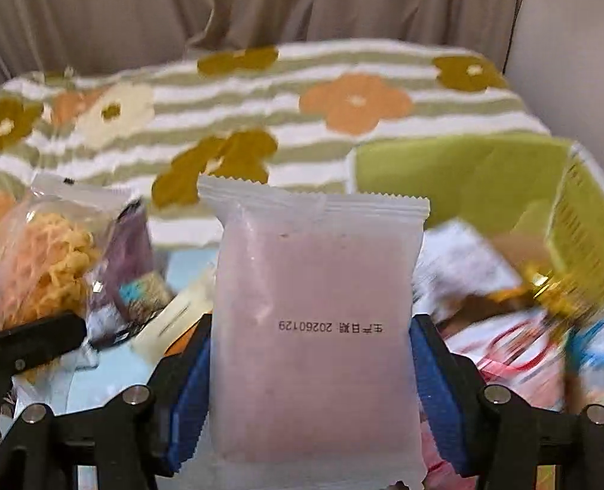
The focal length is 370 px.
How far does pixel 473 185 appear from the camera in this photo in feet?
1.125

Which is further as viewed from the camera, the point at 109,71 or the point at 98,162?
the point at 109,71

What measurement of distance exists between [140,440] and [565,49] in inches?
49.42

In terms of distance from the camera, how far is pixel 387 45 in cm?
105.3

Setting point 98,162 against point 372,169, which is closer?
point 372,169

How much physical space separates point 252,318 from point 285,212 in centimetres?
3.2

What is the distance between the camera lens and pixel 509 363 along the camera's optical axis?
22.1 cm

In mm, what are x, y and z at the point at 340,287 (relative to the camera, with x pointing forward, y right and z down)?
(99, 11, 12)

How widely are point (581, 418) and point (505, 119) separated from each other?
0.940 m

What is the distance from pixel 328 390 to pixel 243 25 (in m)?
1.361

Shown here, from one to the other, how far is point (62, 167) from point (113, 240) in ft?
2.394

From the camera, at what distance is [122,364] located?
33.5cm

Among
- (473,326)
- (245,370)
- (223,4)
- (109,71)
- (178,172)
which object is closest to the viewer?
(245,370)

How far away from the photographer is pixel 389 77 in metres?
0.947

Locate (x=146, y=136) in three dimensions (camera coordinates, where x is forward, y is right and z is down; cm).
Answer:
(88.9, -42.0, -28.8)

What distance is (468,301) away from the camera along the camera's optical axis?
281 millimetres

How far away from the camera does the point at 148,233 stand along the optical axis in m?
0.378

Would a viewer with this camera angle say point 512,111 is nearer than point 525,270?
No

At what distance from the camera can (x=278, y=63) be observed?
1.029 metres

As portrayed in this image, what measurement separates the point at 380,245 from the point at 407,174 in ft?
0.781

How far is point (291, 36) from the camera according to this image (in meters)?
1.245

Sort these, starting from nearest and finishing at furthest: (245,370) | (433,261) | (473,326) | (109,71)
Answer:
(245,370), (473,326), (433,261), (109,71)

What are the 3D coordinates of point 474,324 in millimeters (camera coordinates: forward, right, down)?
(261, 135, 64)
